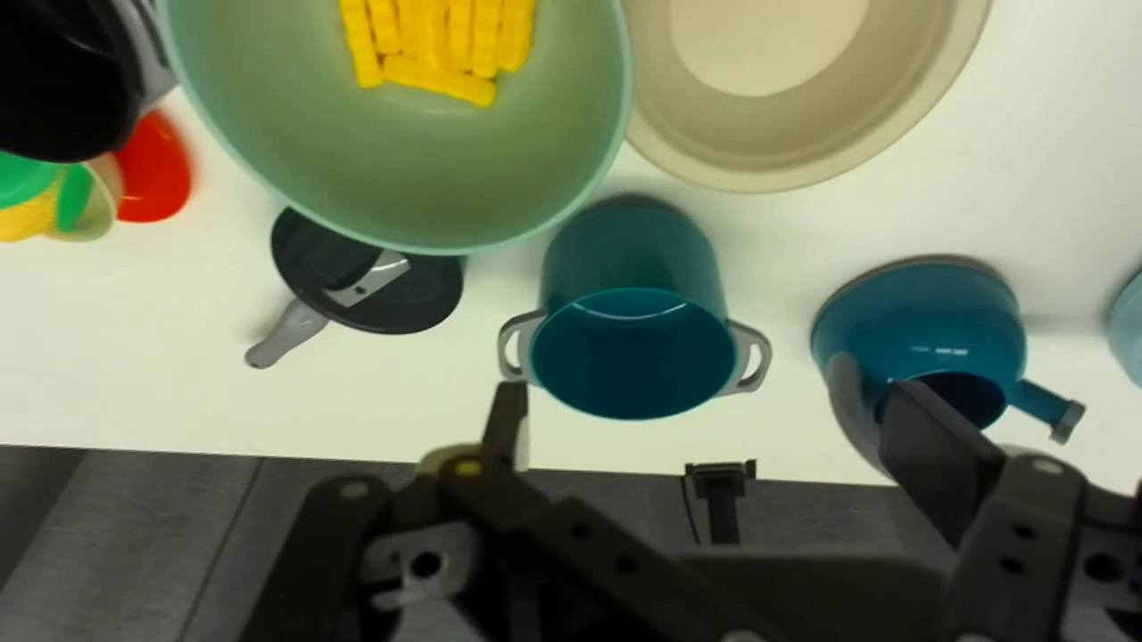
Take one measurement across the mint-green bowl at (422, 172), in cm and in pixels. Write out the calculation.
True size: about 15.7 cm
Edge pixels: (211, 127), (625, 127)
Size in pixels = 625 - 211 = 414 px
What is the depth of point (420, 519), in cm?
11.2
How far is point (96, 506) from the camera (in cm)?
85.8
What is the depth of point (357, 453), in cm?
62.1
